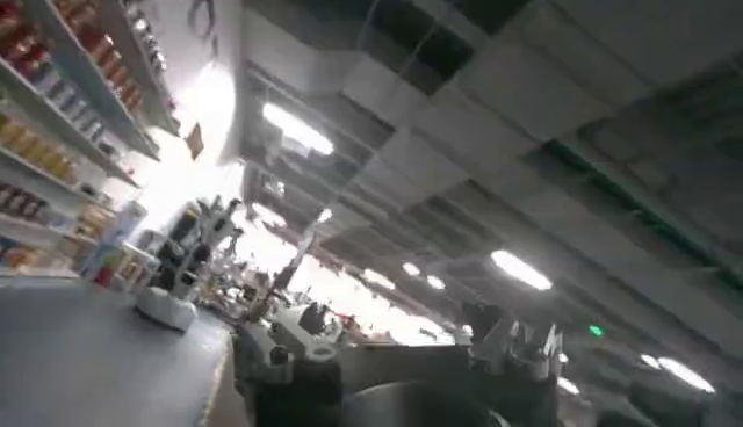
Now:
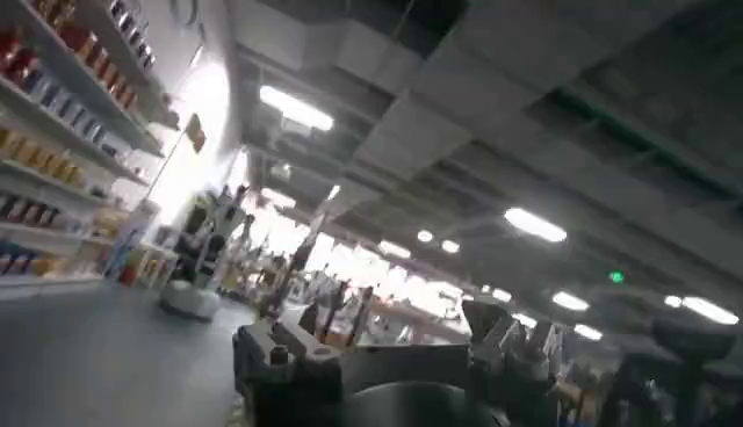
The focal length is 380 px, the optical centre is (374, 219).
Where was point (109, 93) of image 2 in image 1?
[115, 93]
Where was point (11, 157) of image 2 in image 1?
[5, 145]
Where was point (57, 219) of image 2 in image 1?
[41, 212]
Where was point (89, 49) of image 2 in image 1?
[103, 51]
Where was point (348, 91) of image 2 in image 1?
[351, 118]
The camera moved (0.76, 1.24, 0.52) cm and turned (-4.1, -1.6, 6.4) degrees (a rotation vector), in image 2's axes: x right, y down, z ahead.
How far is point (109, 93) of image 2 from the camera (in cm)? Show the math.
Same point in image 1: (115, 93)
Lens distortion: small
Corrected for the turn = (115, 93) rotated by (4.1, 1.6, -6.4) degrees = (110, 94)
Parallax in x = 110 − 109 = 1 px, too small to triangulate
Estimated depth ≈ 219.9 cm
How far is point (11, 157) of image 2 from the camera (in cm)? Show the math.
Same point in image 1: (5, 145)
Lens distortion: small
Corrected for the turn = (5, 145) rotated by (4.1, 1.6, -6.4) degrees = (13, 160)
Parallax in y = 160 − 157 = 3 px, too small to triangulate
Estimated depth ≈ 184.5 cm
